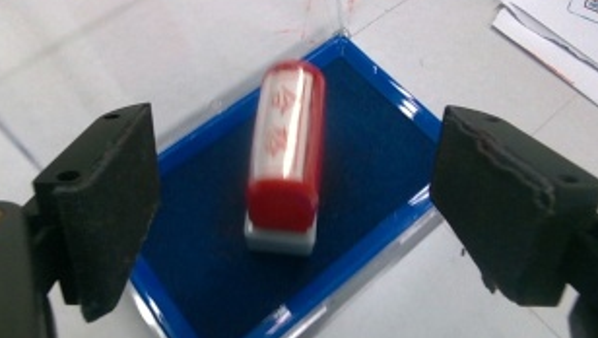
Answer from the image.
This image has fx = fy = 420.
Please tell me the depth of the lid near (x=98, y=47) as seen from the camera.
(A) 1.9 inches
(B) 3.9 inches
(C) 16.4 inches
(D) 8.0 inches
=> D
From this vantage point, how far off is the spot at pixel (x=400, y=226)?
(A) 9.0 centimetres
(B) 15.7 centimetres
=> B
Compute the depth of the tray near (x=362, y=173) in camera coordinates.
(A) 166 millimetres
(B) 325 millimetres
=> A
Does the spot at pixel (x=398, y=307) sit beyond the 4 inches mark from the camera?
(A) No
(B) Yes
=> B
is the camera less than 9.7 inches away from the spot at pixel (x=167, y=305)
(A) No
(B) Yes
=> B
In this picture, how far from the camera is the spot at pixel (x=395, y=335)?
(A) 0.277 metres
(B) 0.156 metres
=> B
